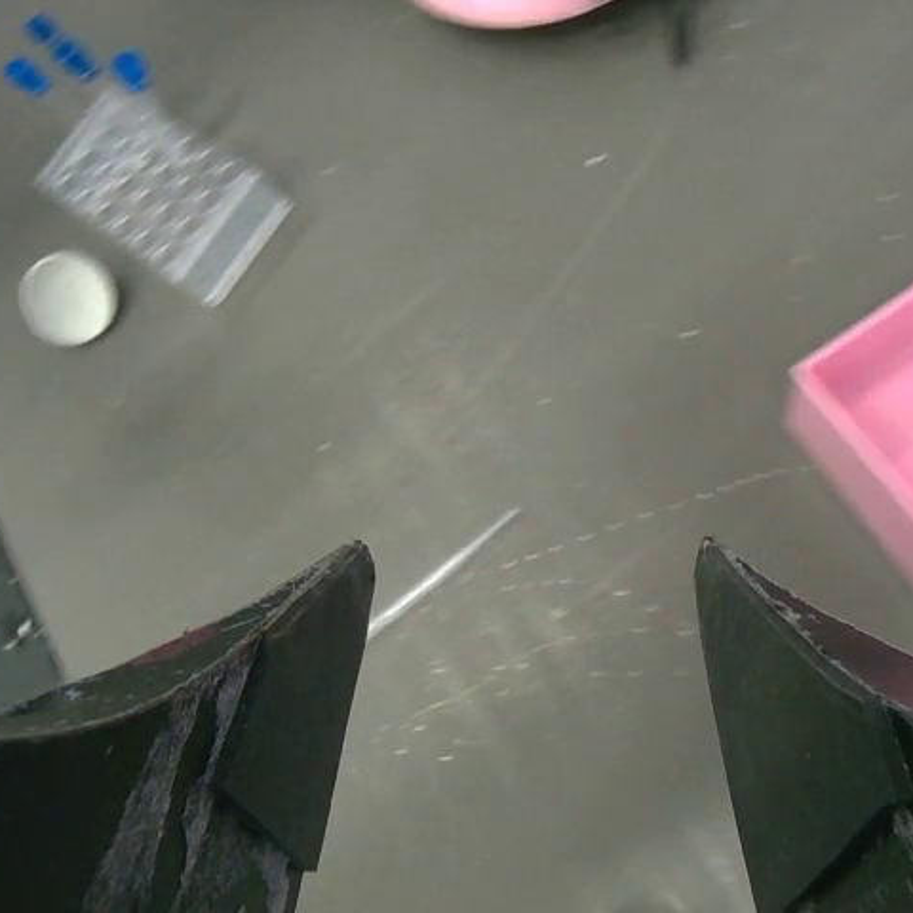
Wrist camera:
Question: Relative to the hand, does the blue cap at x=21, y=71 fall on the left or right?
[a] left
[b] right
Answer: a

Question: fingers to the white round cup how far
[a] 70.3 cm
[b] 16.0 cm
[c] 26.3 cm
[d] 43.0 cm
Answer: d

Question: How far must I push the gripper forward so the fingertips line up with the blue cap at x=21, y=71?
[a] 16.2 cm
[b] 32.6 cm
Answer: b

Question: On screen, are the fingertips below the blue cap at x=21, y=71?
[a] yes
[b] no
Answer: a

